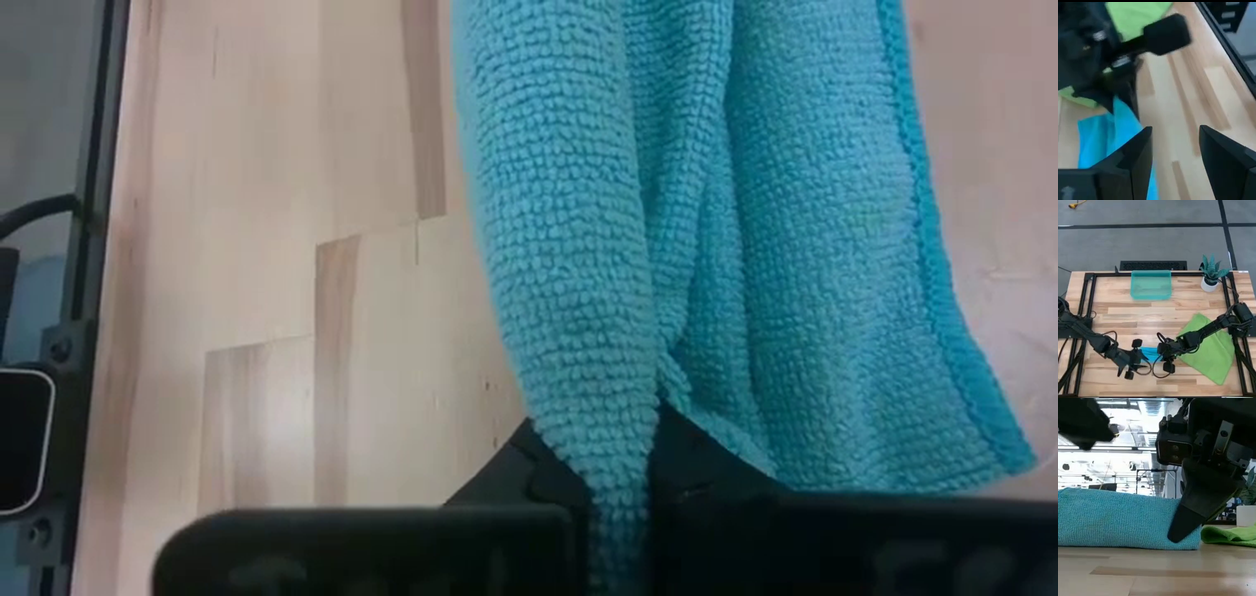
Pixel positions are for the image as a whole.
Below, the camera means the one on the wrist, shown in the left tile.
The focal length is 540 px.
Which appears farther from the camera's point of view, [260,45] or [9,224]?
[9,224]

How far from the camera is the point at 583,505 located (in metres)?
0.060

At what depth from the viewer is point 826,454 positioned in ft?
0.314

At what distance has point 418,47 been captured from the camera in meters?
0.148

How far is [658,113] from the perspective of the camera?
0.114 m

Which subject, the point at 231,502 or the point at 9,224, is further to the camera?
the point at 9,224

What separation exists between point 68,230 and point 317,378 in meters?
0.128

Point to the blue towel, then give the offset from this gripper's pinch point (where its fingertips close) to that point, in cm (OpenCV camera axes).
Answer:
[609, 434], offset (0.0, 0.0, -3.4)

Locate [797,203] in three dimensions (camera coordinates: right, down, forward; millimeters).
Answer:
(52, -19, 103)

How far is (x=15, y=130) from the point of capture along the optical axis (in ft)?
0.692

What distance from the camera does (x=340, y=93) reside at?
0.510ft

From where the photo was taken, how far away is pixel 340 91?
0.510 feet

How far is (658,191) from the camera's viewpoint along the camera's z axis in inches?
4.31

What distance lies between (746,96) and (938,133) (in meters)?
0.036

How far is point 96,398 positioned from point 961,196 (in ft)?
0.770

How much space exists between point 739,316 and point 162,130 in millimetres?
192

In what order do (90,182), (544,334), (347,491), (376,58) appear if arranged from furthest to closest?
(90,182), (376,58), (347,491), (544,334)

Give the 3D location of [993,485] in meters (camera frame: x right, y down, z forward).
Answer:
(0.077, 0.031, 0.088)
